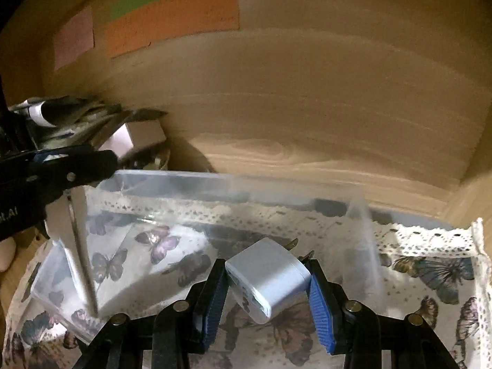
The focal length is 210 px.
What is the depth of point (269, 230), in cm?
22.6
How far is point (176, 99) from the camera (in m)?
0.231
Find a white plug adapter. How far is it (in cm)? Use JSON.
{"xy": [267, 282], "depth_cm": 9.6}
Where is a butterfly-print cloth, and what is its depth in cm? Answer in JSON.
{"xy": [441, 272], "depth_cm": 17.3}
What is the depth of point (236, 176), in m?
0.177
